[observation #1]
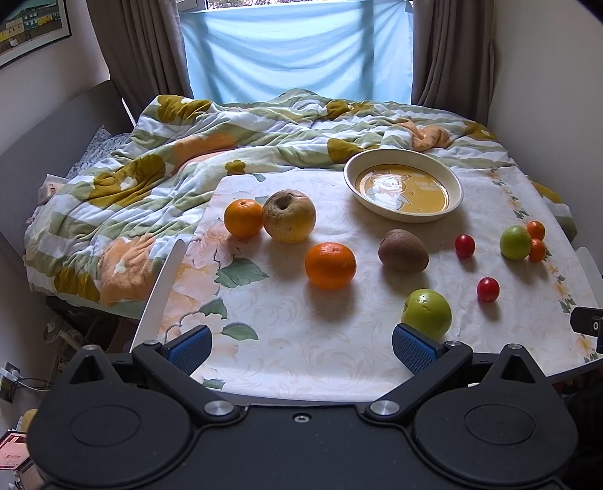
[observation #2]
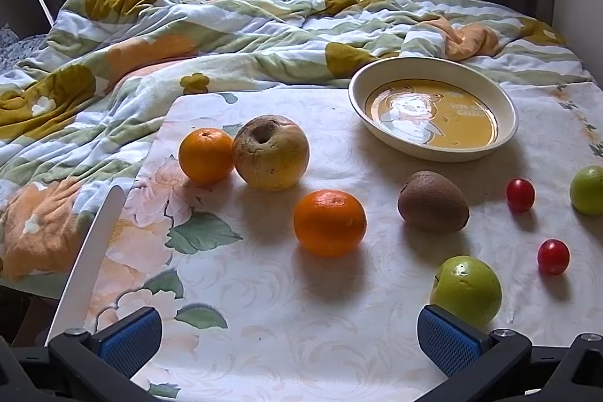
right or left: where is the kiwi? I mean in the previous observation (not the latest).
right
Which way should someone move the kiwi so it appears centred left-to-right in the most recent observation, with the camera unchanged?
left
